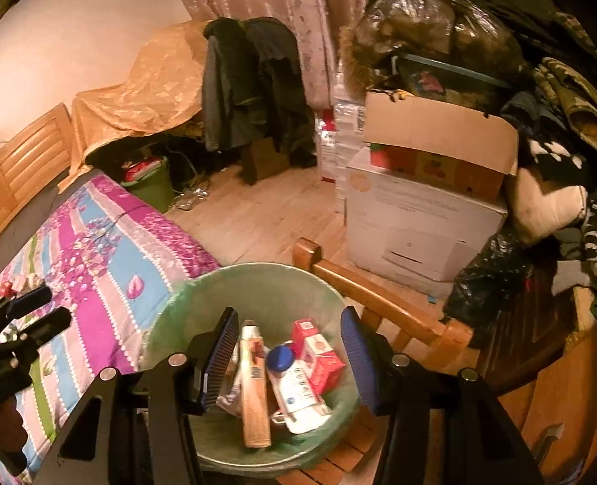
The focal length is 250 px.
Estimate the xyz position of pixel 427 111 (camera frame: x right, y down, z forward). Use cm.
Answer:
(29.3, -29.8, 44.9)

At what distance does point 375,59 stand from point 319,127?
0.818 m

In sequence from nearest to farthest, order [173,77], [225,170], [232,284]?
[232,284] < [173,77] < [225,170]

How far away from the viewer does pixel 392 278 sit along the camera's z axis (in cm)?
88.1

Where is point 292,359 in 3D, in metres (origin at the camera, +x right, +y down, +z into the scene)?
(-0.008, 0.159, 0.310)

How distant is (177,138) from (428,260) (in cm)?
152.9

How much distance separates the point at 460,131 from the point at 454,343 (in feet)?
1.492

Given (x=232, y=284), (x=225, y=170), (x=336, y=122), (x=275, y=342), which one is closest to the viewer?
(x=232, y=284)

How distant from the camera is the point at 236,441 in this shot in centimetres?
21.9

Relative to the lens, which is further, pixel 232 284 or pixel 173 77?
pixel 173 77

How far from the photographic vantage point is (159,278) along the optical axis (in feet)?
1.108

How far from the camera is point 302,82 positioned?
106.1cm

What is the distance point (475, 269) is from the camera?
550 millimetres

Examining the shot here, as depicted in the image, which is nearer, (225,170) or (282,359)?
(282,359)

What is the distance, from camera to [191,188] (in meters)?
1.514

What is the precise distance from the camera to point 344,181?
1.094 meters

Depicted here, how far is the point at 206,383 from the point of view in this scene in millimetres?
65

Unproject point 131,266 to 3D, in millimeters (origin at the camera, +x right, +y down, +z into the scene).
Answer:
(-294, 40, 363)

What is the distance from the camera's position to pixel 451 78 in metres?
0.376

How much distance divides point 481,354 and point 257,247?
1023 millimetres

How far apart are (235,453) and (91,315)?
0.319 m

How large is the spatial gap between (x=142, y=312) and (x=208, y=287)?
117 millimetres

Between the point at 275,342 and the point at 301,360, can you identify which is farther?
the point at 275,342
